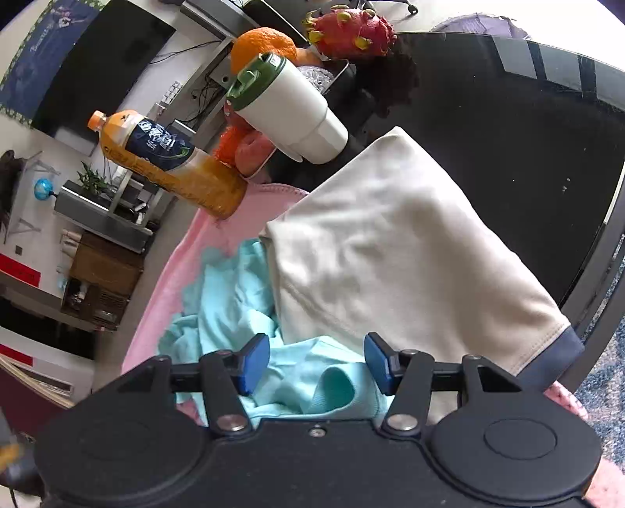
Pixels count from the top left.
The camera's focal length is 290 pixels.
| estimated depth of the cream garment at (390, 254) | 216mm |
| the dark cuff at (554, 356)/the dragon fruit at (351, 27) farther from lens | the dragon fruit |
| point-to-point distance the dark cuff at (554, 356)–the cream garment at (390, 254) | 138mm |
